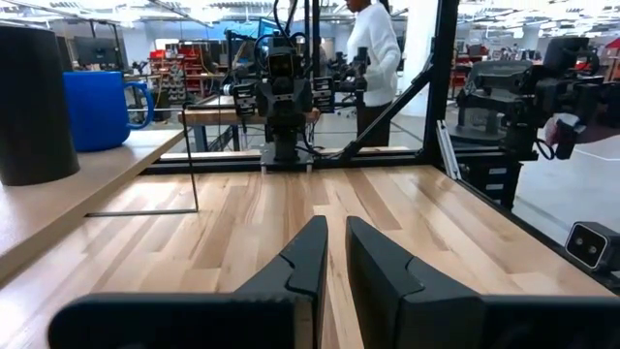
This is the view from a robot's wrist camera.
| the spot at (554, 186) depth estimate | 2.616 metres. |
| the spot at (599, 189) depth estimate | 2.504 metres. |
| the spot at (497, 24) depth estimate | 4.407 metres. |
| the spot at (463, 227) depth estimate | 0.500 metres. |
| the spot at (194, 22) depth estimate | 4.883 metres. |
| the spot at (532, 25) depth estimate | 4.372 metres. |
